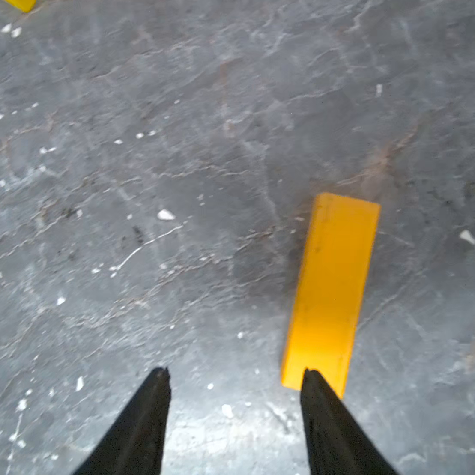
1. Please find the distance between the spare amber block seen at column 330, row 290 and the gripper's fingertips. Tell me briefly.
66 millimetres, roughly.
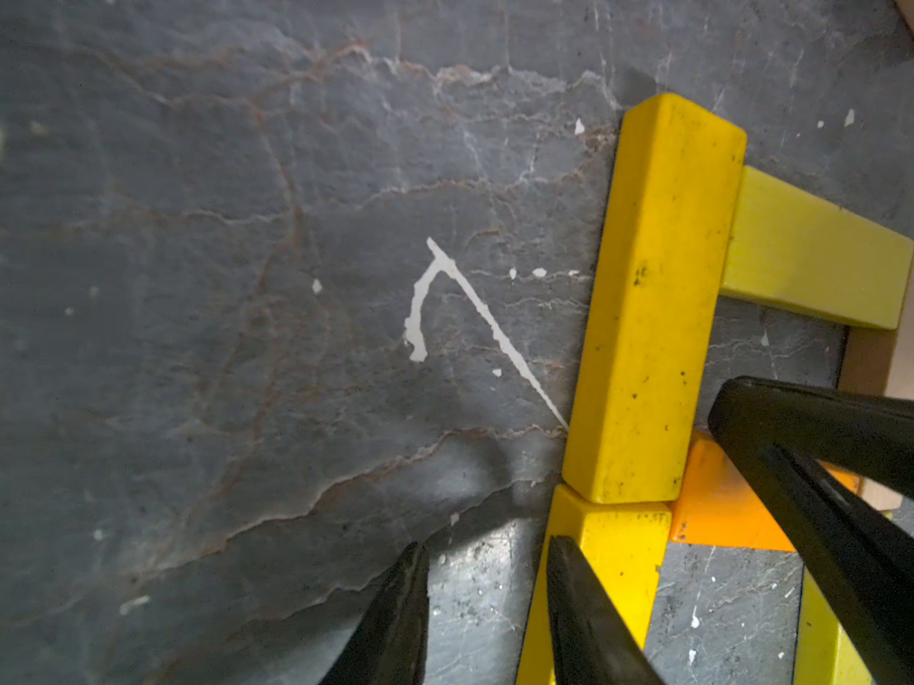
2. Please find the distance between the lime top bar and the gripper's fingertips. Tell me briefly.
121 millimetres, roughly.
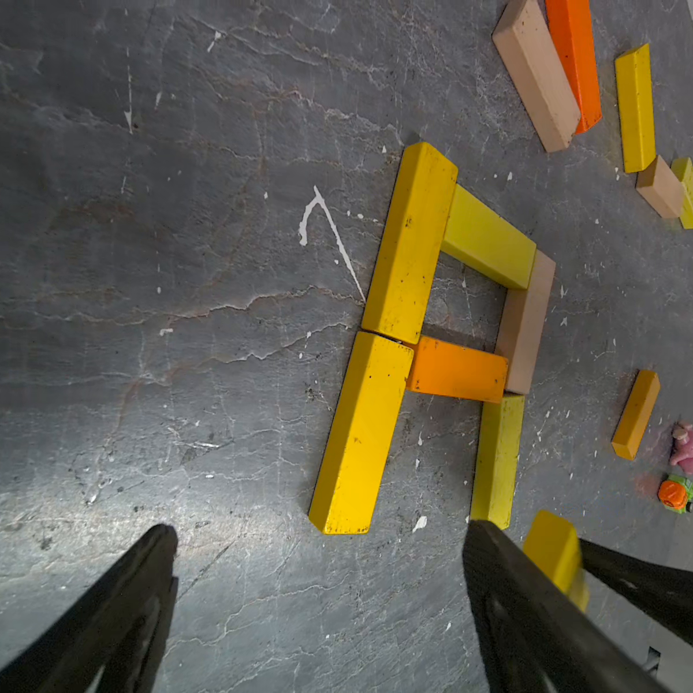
3. Please find the distance between the orange bar seen at column 458, row 374 and the gripper's fingertips. Tell me briefly.
152 millimetres, roughly.
